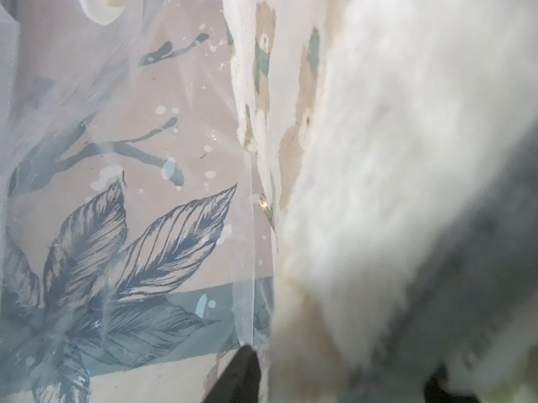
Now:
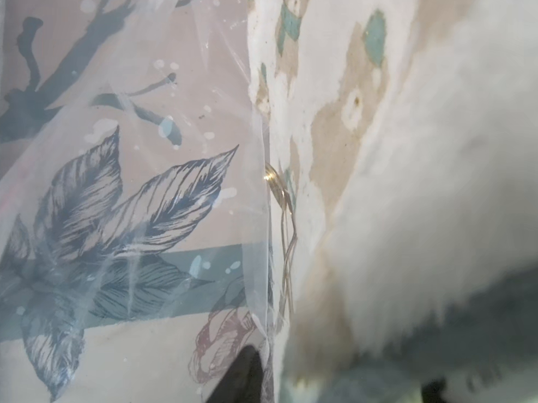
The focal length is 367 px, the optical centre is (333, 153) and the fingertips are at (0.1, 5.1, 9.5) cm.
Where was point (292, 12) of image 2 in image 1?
[263, 50]
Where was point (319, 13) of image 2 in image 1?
[280, 46]
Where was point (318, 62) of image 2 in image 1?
[282, 92]
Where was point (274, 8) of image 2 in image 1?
[249, 49]
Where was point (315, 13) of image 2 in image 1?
[278, 46]
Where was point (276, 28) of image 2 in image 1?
[253, 68]
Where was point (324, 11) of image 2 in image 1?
[283, 42]
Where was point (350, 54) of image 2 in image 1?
[301, 77]
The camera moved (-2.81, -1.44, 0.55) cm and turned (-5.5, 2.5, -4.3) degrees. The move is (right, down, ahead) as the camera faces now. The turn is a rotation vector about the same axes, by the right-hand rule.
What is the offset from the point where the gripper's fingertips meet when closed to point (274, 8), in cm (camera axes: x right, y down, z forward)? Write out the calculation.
Same point in image 1: (249, 49)
Lens distortion: small
Without the rotation = (249, 49) rotated by (5.5, -2.5, 4.3) degrees = (239, 1)
Shift in x = 239 - 274 = -35 px
Pixels from centre = 239 - 333 = -94 px
Depth = (focal length × move right - pixels from centre × move ahead) / shift = (367 × (-2.81) - (-94) × 0.55) / (-35) = (-1031.27 - (-51.7)) / (-35) = -979.57 / (-35) = 28.0 cm
Right of the camera ≈ -4.5 cm
Down from the camera ≈ -10.3 cm
From the fingertips = (right, down, depth) - fingertips = (-4.5, -10.3, 28.0) - (0.1, 5.1, 9.5) = (-4.6, -15.4, 18.5) cm
If I closed now, would that point be between the fingertips? no
